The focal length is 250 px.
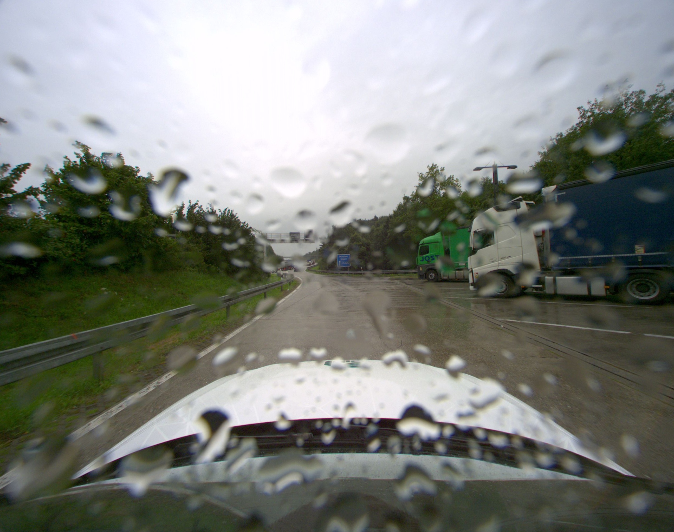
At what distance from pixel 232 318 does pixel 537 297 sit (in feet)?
35.9

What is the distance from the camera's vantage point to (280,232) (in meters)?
42.9

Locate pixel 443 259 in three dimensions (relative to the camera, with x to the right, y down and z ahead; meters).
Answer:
(7.76, -0.36, 19.21)

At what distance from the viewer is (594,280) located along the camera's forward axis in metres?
8.22

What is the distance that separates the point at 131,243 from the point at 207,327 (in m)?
6.25

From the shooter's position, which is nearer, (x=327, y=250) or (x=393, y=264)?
(x=393, y=264)

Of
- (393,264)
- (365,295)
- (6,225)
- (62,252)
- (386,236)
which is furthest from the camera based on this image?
(386,236)

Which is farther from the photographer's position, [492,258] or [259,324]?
[492,258]

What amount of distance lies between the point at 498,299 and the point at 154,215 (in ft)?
47.1

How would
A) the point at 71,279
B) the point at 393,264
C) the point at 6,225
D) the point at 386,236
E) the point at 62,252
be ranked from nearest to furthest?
the point at 6,225, the point at 62,252, the point at 71,279, the point at 393,264, the point at 386,236

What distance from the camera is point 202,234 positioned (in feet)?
50.3

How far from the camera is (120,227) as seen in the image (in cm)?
846

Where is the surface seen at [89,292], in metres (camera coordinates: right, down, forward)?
(-7.22, 0.78, 7.23)

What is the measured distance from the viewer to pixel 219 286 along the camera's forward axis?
14.0 metres

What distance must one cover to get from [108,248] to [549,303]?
15.1 meters

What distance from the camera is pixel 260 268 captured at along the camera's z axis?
80.8 ft

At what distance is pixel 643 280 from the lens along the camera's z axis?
7584 mm

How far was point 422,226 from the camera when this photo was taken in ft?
75.3

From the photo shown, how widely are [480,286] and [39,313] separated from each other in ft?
45.7

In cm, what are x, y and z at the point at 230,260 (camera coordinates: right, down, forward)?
(-801, -29, 1812)

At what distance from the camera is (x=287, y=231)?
43248 millimetres

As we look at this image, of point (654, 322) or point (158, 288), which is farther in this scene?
point (158, 288)

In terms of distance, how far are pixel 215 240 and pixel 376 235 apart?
55243mm
